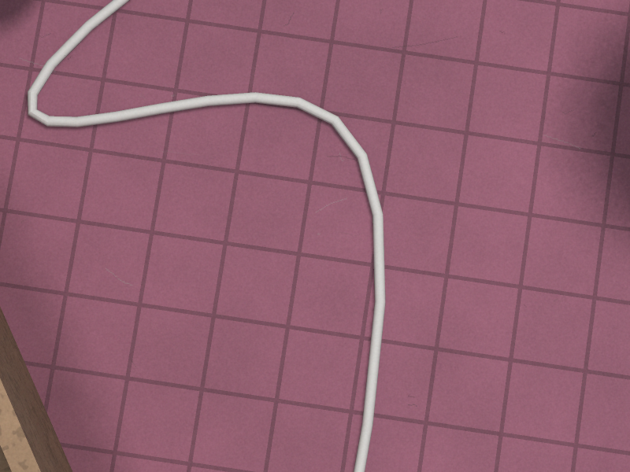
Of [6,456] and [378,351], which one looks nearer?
[6,456]

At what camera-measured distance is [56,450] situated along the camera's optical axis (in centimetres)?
58.4

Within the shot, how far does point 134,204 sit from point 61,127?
32 millimetres

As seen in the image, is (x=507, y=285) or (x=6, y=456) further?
(x=507, y=285)

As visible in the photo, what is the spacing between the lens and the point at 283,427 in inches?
24.30

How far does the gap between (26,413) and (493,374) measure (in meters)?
0.150

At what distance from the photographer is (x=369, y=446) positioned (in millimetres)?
616

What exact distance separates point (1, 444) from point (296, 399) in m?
0.140

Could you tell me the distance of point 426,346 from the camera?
622 millimetres

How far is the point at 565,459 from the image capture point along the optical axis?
0.616 m

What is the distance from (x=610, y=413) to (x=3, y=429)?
19.8cm

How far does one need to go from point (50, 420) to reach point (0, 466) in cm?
1.9

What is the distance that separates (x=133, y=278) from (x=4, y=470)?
0.066m

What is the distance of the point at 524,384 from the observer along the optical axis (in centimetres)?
62.0

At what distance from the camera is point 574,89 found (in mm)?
638

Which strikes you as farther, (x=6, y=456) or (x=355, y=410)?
(x=355, y=410)

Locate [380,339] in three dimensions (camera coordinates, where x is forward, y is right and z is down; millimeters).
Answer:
(620, 19, 30)

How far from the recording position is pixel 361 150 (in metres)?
0.631

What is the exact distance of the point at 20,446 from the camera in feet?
1.626

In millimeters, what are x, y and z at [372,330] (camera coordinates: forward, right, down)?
(621, 17, 27)

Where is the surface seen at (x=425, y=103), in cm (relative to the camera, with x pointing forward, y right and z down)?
(63.7, 3.2, -3.9)
